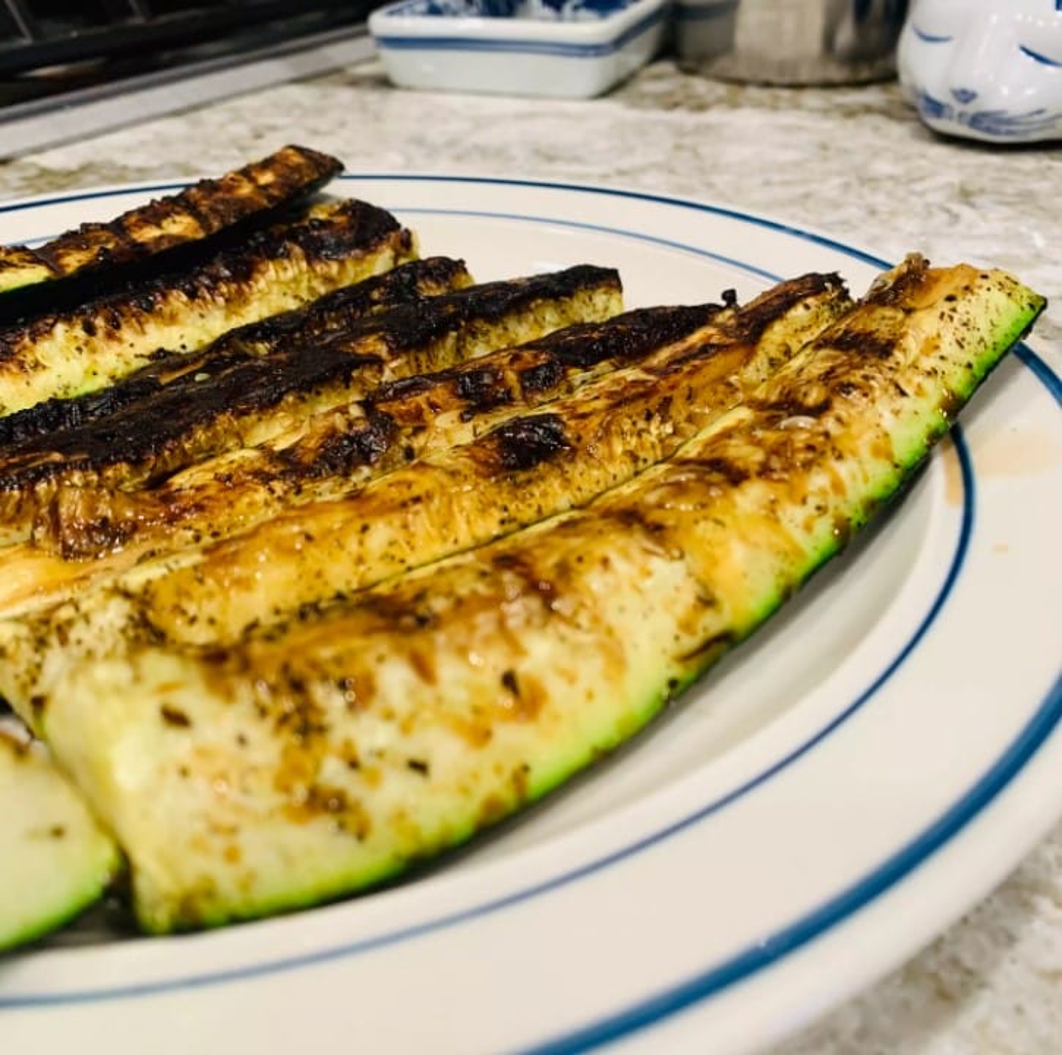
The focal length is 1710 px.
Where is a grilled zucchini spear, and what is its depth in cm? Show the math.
Location: (482, 475)
Edges: (148, 622), (845, 305)
Size in pixels = √((845 - 148)² + (622 - 305)²) = 766 px
Real size ≈ 11.5 cm
Depth = focal length × real size / size in pixels = 1710 × 11.5 / 766 = 25.7 cm
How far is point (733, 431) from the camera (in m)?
0.259
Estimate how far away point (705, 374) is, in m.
0.278
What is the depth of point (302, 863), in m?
0.218
